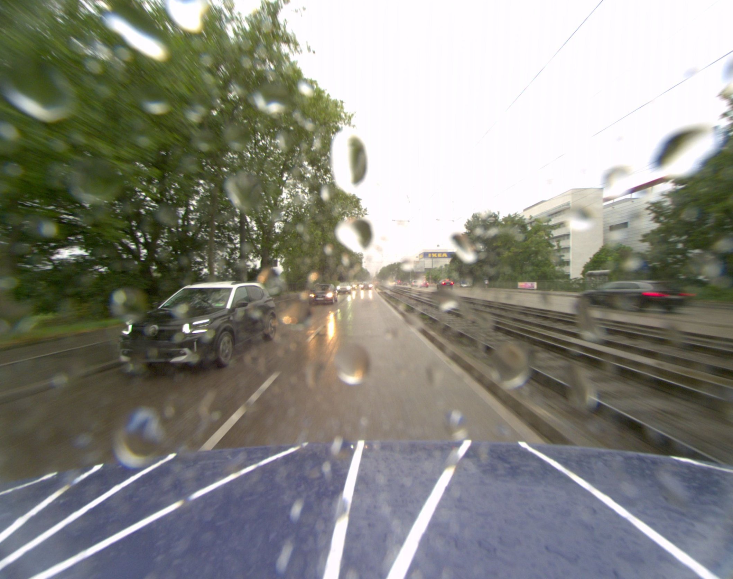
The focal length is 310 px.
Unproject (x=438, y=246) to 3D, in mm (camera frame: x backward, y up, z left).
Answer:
(-59439, 8096, -13555)

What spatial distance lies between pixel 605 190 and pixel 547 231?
39225 mm

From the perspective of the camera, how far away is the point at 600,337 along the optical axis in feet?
32.4

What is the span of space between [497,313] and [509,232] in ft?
146

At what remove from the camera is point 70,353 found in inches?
276

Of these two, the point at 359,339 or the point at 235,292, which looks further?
the point at 359,339

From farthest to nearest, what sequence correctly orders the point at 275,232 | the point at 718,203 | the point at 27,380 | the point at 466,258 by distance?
1. the point at 466,258
2. the point at 275,232
3. the point at 718,203
4. the point at 27,380

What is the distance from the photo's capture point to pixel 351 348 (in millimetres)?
7757

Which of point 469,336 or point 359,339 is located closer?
point 359,339

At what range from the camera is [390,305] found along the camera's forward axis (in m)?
19.9

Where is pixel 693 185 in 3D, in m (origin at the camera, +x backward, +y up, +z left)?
(-17.89, 5.85, -18.34)

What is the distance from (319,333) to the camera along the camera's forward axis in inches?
401

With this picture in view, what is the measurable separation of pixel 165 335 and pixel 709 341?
511 inches

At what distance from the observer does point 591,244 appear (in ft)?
260

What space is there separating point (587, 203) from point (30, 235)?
98.6 meters

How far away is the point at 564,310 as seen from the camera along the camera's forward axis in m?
17.5

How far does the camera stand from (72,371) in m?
5.87

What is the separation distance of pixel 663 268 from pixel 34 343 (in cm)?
3632

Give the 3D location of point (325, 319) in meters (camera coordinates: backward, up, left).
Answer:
(-13.82, -1.32, 1.80)

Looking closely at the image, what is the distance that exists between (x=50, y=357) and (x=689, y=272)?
3382cm

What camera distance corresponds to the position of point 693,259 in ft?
84.5

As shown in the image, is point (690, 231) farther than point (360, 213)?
No

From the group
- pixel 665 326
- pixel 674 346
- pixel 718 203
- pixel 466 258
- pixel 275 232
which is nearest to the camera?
pixel 674 346
